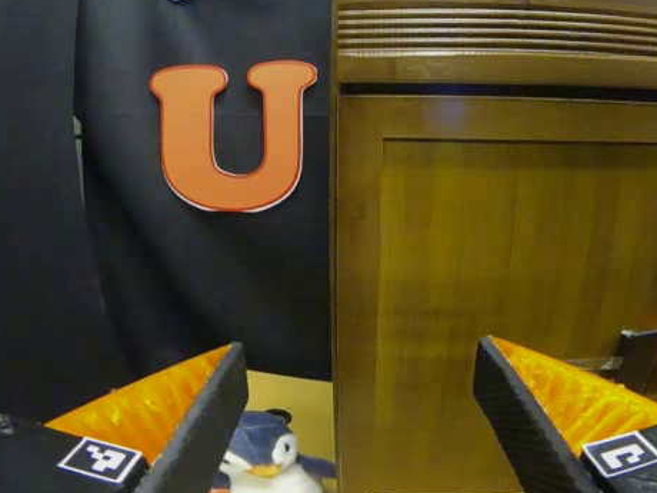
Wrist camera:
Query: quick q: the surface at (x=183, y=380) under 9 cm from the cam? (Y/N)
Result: N
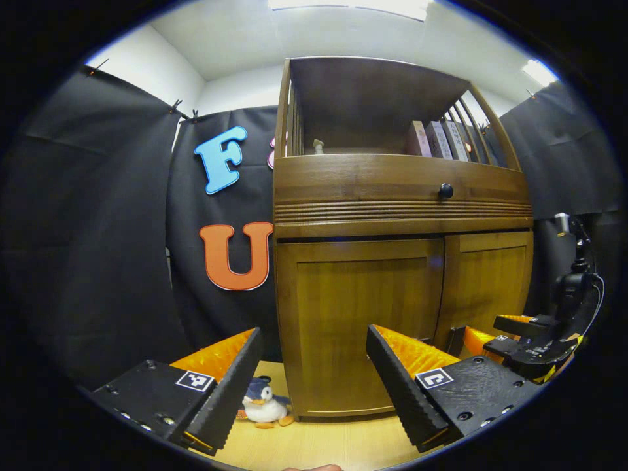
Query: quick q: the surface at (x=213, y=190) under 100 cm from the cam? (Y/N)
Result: Y
